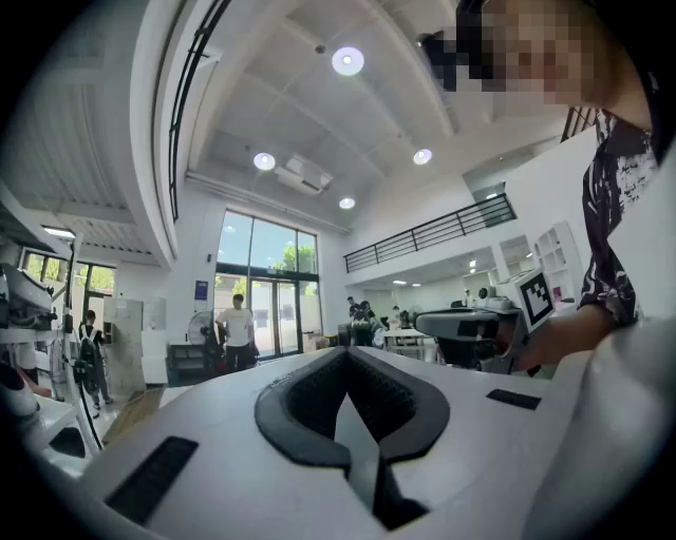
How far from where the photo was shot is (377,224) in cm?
633.6

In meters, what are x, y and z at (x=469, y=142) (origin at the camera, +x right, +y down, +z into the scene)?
(4.433, -4.393, 3.782)

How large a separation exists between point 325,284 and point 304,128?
5.334 meters

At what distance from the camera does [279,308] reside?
16.229ft

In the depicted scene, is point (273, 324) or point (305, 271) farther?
point (305, 271)

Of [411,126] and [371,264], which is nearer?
[411,126]

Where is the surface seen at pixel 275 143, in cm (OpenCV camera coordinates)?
(-197.8, -369.9, 381.4)

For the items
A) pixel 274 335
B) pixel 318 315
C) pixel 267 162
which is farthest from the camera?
pixel 318 315

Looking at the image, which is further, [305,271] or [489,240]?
[305,271]

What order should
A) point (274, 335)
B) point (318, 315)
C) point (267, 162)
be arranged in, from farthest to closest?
point (318, 315) → point (274, 335) → point (267, 162)

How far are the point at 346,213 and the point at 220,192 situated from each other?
534.4cm

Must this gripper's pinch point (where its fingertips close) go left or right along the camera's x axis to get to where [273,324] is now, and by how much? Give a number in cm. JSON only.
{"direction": "left", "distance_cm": 218.8}

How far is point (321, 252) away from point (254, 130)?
4810 millimetres

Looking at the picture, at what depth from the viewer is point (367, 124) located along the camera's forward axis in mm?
3767

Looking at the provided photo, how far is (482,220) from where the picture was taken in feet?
12.240

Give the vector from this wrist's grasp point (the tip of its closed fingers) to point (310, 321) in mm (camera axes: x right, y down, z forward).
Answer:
(-1184, 1884, 5532)

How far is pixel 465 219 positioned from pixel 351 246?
4637 mm

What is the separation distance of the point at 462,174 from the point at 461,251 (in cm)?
269.5

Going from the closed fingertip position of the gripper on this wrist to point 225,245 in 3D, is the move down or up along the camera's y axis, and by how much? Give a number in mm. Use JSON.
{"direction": "up", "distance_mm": 744}

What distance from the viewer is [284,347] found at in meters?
4.718

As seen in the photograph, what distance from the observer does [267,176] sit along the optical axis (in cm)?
465.4

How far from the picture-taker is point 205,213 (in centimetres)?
357.5

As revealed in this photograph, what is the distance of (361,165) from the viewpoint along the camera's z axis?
16.967 feet

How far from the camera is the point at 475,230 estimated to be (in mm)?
3830

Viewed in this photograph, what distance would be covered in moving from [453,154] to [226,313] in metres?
8.203

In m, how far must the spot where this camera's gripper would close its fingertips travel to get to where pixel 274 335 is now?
5.379

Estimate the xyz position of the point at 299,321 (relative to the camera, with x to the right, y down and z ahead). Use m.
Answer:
(-1.486, 1.841, 5.321)
